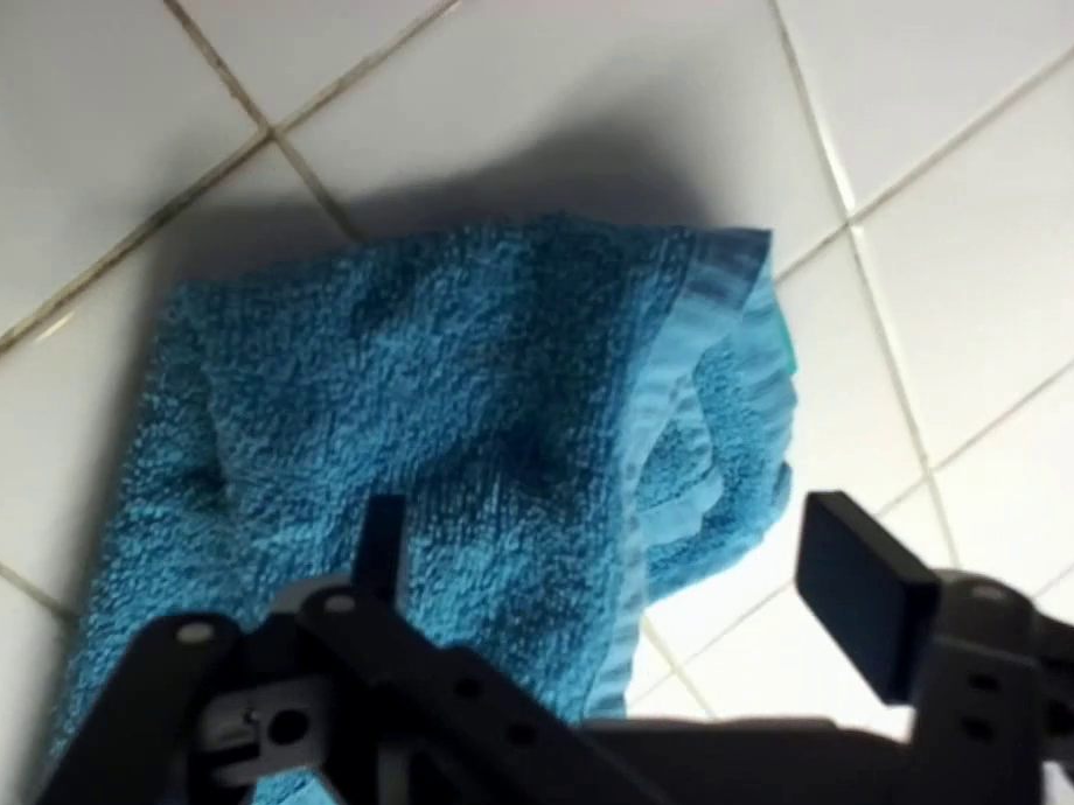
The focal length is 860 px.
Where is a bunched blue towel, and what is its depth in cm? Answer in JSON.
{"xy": [419, 384], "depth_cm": 18.5}
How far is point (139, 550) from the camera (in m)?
0.191
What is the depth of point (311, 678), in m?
0.113
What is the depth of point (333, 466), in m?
0.180
